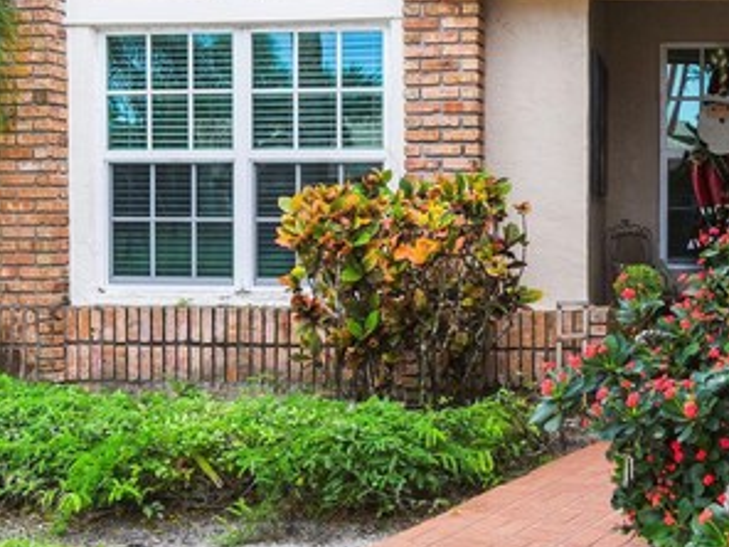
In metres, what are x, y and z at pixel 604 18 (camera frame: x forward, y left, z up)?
(8.97, -1.79, 1.91)

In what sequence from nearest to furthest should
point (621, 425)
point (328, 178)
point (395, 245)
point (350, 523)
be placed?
point (621, 425)
point (350, 523)
point (395, 245)
point (328, 178)

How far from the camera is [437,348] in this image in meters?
6.86

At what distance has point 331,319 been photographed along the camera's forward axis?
6.95 m

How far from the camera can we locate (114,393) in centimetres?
740

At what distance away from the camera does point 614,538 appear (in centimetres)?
479

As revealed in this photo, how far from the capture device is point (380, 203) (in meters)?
6.75

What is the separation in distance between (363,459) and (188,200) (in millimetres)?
3267

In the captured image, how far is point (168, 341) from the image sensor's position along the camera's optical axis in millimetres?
8030

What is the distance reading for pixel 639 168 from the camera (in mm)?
9405

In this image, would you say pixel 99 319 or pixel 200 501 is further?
pixel 99 319

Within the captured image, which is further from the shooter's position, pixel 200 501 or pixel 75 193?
pixel 75 193

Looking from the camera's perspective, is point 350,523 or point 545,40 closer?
point 350,523

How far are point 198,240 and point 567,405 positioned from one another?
451 cm

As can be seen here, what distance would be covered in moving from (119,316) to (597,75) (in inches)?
140

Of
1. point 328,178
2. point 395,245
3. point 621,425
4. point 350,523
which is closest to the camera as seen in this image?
point 621,425

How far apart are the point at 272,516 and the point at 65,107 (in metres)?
3.93

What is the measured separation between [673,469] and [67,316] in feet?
17.0

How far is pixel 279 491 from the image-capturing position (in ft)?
18.0

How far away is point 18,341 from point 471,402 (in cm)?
311

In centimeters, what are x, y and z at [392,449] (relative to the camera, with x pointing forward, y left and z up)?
(548, -13, -78)

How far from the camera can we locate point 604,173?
9.10 meters

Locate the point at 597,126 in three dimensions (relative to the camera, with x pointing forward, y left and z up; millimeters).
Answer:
(8434, -1631, 1028)
